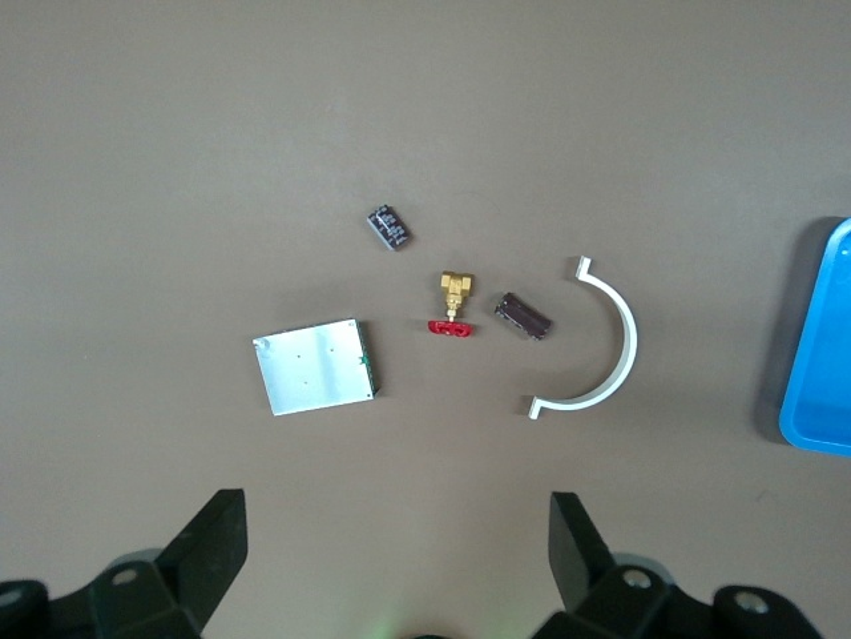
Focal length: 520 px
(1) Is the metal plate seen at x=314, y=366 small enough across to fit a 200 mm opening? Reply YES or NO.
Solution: YES.
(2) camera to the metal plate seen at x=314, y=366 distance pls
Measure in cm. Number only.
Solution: 61.4
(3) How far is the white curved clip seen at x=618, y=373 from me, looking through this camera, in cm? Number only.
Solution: 59.5
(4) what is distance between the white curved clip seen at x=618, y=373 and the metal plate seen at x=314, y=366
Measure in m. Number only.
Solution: 0.357
